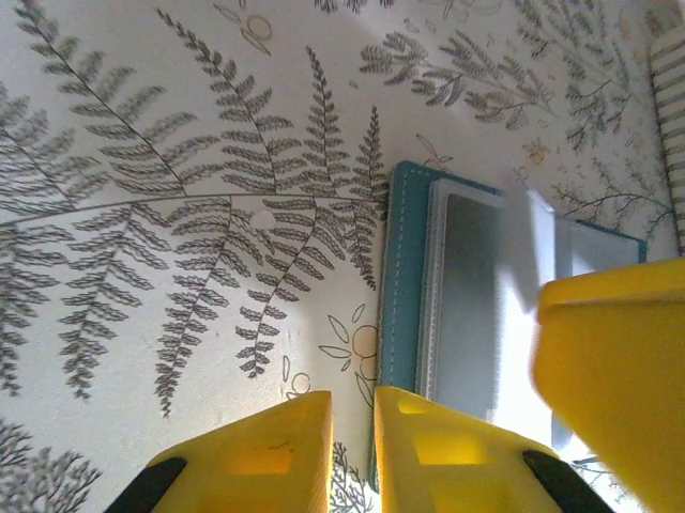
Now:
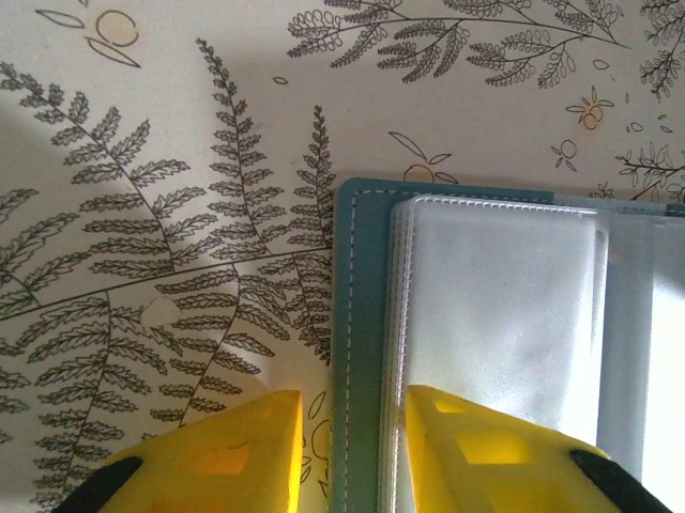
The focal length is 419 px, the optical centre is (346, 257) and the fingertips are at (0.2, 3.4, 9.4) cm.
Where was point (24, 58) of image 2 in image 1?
[202, 32]
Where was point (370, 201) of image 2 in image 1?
[415, 179]
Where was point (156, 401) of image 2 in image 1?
[253, 283]
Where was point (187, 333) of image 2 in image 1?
[279, 239]
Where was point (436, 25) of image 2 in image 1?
[447, 74]
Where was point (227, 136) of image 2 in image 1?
[318, 111]
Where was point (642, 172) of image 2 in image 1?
[567, 200]
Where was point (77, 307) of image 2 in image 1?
[210, 202]
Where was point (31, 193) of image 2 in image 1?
[192, 118]
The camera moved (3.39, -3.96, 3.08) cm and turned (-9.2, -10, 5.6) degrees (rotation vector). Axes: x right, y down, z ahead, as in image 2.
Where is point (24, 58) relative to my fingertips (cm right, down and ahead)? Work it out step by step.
In image 1: (202, 32)
Lens distortion: small
Corrected for the turn = (202, 32) rotated by (9.2, 10, -5.6) degrees = (244, -36)
Disparity in x = 244 - 24 = 220 px
Pixels from centre = 244 - 346 = -102 px
Depth = (focal length * move right - pixels from centre * move ahead) / disparity = (419 * 3.39 - (-102) * 3.08) / 220 = (1420.41 - (-314.16)) / 220 = 1734.57 / 220 = 7.9 cm
Right of the camera = (x - centre x) * depth / focal length = (24 - 346) * 7.9 / 419 = -6.1 cm
Down from the camera = (y - centre y) * depth / focal length = (58 - 257) * 7.9 / 419 = -3.8 cm
From the fingertips = (right, down, depth) - fingertips = (-6.1, -3.8, 7.9) - (0.2, 3.4, 9.4) = (-6.3, -7.2, -1.5) cm
Between the fingers? no
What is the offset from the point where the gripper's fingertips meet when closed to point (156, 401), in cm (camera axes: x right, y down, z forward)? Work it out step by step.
In image 1: (253, 283)
Lens distortion: small
Corrected for the turn = (253, 283) rotated by (9.2, 10, -5.6) degrees = (327, 221)
Disparity in y = 221 - 401 = -180 px
Pixels from centre = 221 - 257 = -36 px
Depth = (focal length * move down - pixels from centre * move ahead) / disparity = (419 * (-3.96) - (-36) * 3.08) / (-180) = (-1659.24 - (-110.88)) / (-180) = -1548.36 / (-180) = 8.6 cm
Right of the camera = (x - centre x) * depth / focal length = (156 - 346) * 8.6 / 419 = -3.9 cm
Down from the camera = (y - centre y) * depth / focal length = (401 - 257) * 8.6 / 419 = 3.0 cm
From the fingertips = (right, down, depth) - fingertips = (-3.9, 3.0, 8.6) - (0.2, 3.4, 9.4) = (-4.1, -0.4, -0.8) cm
Between the fingers? maybe
